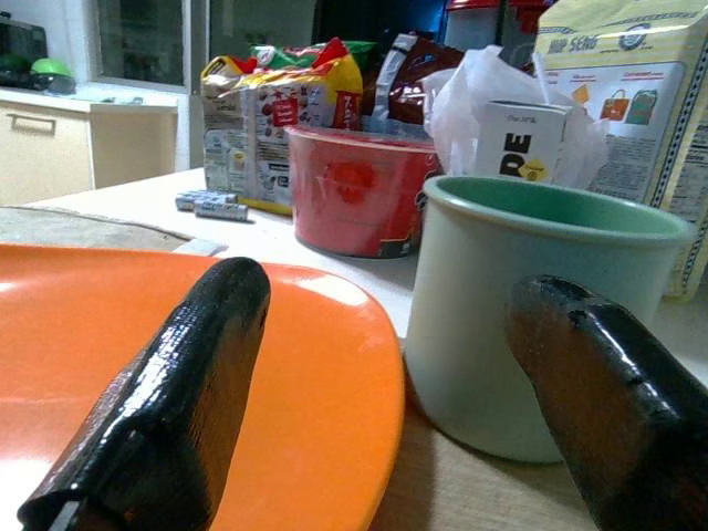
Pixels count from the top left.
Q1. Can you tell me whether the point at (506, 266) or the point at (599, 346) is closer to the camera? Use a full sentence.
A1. Comparing how far the point at (506, 266) and the point at (599, 346) are from the camera, the nearer is the point at (599, 346).

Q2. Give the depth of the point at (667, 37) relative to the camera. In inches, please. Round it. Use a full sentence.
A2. Along the camera's viewing axis, the point at (667, 37) is 10 inches out.

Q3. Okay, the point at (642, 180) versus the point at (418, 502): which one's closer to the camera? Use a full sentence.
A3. Depth-wise, of the point at (642, 180) and the point at (418, 502), the nearer is the point at (418, 502).

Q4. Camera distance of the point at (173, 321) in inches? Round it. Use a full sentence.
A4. The point at (173, 321) has a depth from the camera of 3 inches.

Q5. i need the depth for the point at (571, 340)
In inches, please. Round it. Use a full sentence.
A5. In camera coordinates, the point at (571, 340) has a depth of 3 inches.

